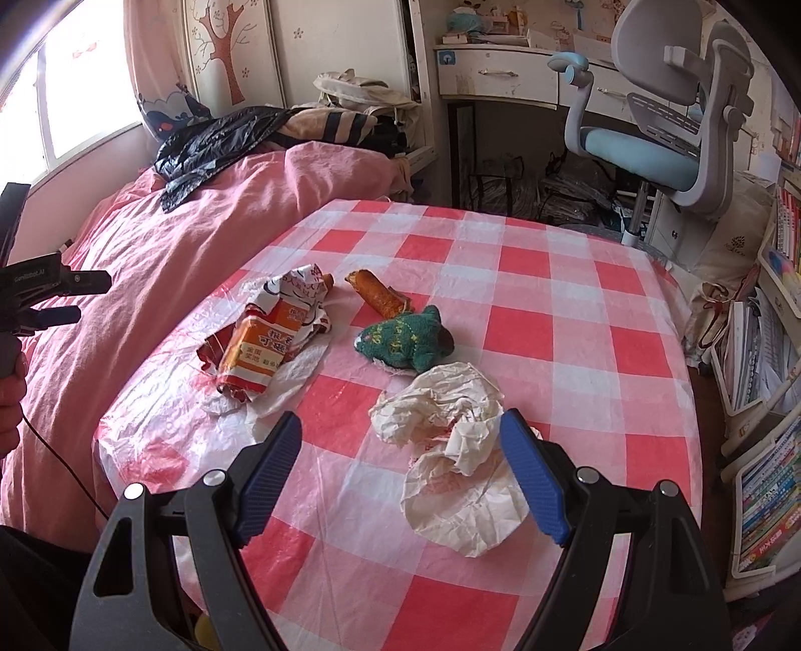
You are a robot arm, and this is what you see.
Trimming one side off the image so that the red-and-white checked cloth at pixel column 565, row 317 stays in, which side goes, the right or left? left
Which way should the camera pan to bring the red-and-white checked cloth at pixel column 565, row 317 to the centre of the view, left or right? right
